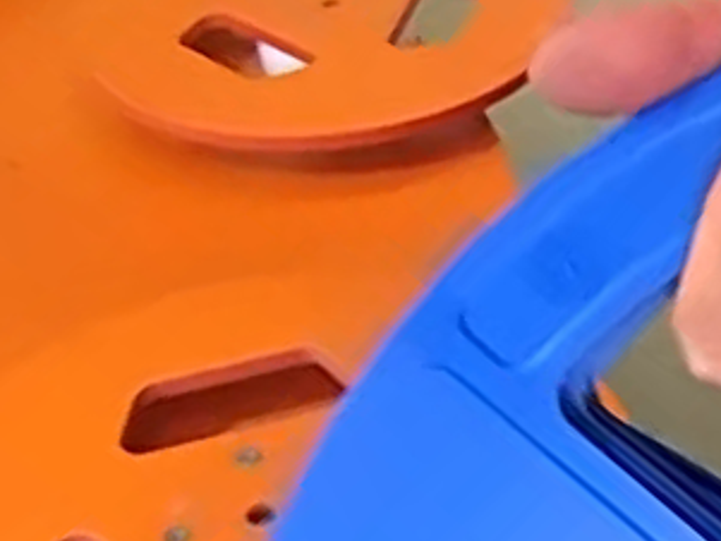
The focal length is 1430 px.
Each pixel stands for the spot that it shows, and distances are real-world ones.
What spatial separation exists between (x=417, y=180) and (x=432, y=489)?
47.4cm

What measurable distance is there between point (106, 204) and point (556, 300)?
1.699 feet

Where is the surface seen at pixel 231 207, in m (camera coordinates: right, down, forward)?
(-0.063, -0.032, 0.729)

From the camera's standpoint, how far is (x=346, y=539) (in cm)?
26.7

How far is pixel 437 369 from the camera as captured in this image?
0.872ft

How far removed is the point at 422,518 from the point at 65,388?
0.38m

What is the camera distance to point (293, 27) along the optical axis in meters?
0.84

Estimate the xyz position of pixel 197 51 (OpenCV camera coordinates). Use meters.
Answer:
(-0.089, -0.123, 0.820)

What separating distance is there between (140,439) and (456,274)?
33.8 centimetres

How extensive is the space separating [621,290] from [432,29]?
59.5 centimetres

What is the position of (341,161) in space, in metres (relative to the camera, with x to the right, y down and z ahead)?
(-0.009, -0.055, 0.730)

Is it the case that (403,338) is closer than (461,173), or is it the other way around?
(403,338)

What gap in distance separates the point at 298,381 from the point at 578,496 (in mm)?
358

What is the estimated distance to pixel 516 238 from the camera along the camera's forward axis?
0.880 feet

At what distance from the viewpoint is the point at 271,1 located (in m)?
0.85

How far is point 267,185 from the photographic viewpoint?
73.9cm

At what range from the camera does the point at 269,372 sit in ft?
1.98

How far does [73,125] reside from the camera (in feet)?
2.62

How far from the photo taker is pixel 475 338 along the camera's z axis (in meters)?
0.27
